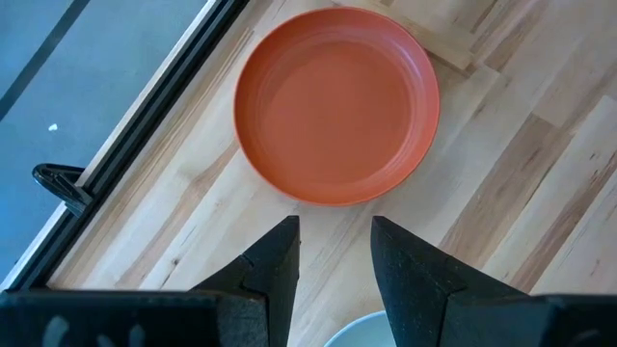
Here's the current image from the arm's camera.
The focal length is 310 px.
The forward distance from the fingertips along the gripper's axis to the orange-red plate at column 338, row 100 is 23.5 cm.
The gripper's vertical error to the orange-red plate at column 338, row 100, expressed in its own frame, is 1.8 cm up.
